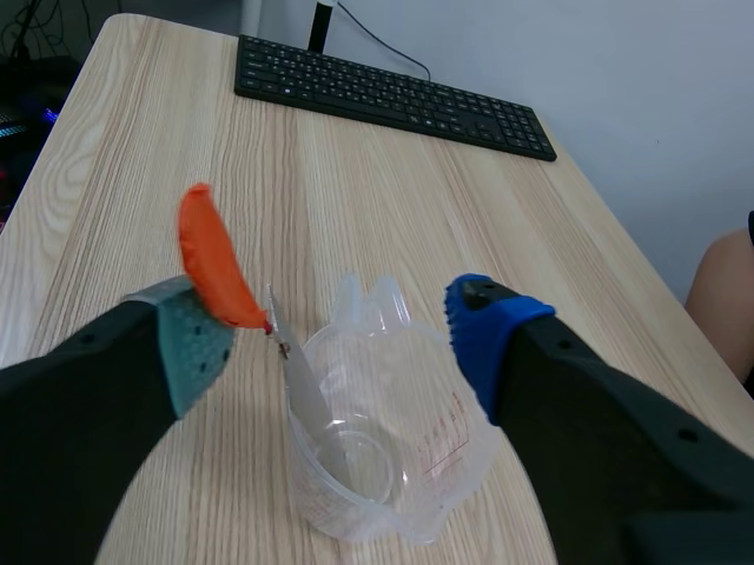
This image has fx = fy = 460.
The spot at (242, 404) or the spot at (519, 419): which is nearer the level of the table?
spot at (242, 404)
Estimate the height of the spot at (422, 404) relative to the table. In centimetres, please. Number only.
4.0
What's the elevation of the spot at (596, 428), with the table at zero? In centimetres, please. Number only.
19.5
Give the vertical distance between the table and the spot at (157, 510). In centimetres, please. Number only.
0.0
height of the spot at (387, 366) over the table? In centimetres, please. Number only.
4.9
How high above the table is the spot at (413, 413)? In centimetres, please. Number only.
2.7
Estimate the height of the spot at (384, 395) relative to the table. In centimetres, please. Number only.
1.9
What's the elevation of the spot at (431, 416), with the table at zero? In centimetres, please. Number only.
4.1
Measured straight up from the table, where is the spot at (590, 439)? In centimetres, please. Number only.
19.3
